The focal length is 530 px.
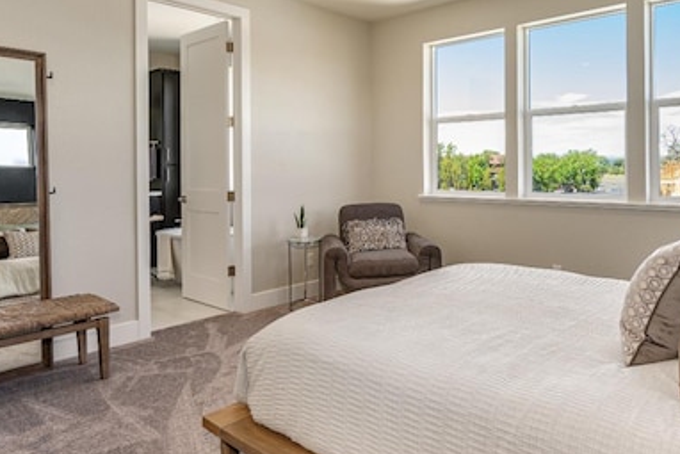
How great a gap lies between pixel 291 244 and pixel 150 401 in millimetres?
1946

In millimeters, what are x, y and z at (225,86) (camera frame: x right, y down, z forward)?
(-958, -1201, 4502)

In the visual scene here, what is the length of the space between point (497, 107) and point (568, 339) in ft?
10.7

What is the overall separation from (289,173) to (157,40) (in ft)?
8.77

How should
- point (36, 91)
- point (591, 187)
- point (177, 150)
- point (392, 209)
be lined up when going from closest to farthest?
point (36, 91), point (591, 187), point (392, 209), point (177, 150)

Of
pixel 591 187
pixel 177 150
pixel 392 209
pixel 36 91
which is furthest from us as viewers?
pixel 177 150

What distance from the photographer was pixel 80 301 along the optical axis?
3.36 m

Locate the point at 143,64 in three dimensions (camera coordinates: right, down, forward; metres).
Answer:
(-1.38, -1.16, 3.80)

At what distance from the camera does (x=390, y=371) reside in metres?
1.56

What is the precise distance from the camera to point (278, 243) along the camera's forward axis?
4842 mm

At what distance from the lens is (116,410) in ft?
9.33

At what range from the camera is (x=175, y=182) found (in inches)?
261

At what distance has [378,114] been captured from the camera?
5429 millimetres

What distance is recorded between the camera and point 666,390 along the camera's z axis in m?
1.28

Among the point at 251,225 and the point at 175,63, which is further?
the point at 175,63

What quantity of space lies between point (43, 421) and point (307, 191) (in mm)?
2774

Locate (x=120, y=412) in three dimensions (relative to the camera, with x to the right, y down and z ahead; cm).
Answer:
(-106, 89, 282)

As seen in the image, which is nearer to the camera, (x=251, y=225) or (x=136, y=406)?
(x=136, y=406)

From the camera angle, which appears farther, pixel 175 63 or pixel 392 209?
pixel 175 63

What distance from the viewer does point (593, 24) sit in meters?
3.90

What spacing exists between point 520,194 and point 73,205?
336cm

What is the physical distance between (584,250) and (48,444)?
3.54 metres

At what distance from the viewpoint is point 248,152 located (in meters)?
4.52
